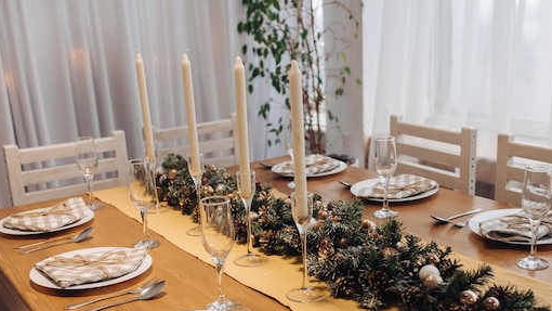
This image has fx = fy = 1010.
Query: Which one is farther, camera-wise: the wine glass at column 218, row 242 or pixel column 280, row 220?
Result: pixel column 280, row 220
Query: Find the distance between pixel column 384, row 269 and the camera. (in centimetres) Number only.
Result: 180.0
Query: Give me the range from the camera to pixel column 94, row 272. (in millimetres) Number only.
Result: 1952
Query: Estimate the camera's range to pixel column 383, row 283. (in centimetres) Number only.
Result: 178.9
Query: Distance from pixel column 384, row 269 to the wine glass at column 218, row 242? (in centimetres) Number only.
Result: 30.2
